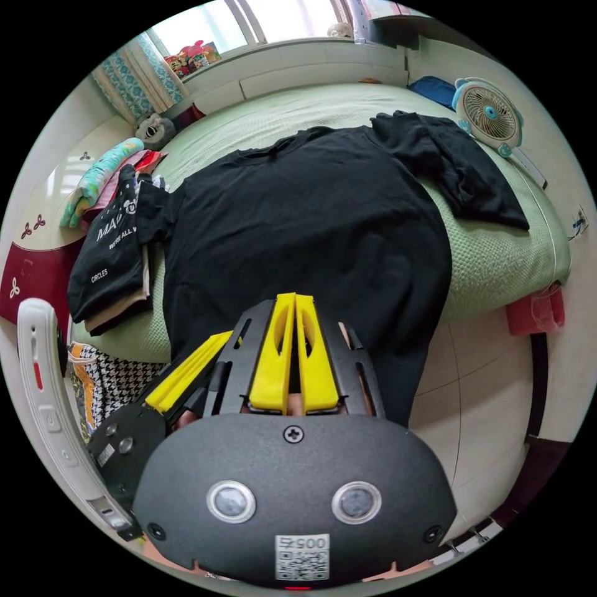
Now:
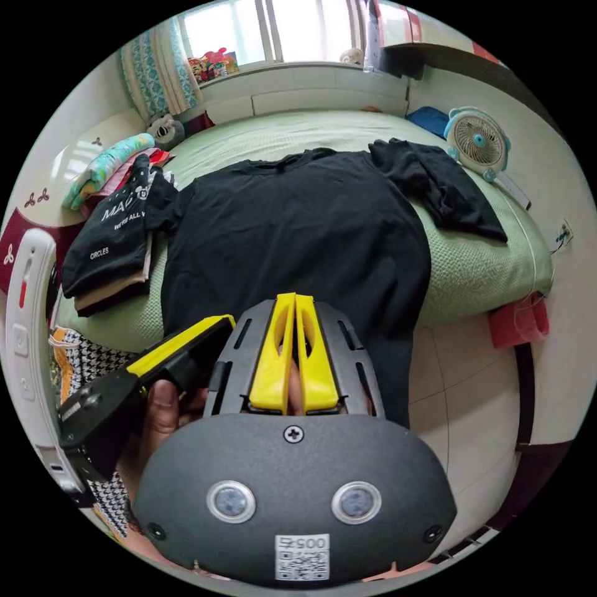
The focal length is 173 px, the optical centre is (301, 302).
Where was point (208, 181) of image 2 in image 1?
[198, 180]
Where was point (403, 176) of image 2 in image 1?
[411, 153]
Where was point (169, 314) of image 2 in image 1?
[173, 328]
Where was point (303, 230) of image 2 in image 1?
[302, 227]
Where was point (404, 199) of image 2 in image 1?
[415, 181]
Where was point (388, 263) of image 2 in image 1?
[401, 263]
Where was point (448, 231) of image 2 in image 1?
[467, 221]
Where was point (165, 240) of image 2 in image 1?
[161, 250]
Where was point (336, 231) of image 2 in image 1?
[339, 226]
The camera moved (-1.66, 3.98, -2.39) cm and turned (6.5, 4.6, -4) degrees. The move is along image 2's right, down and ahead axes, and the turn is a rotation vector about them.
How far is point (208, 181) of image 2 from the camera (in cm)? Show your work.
Match in image 1: (198, 180)
Lens distortion: too large to triangulate
Estimated depth ≈ 39.4 cm
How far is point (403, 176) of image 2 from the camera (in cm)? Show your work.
Match in image 1: (411, 153)
Lens distortion: too large to triangulate
Estimated depth ≈ 29.1 cm
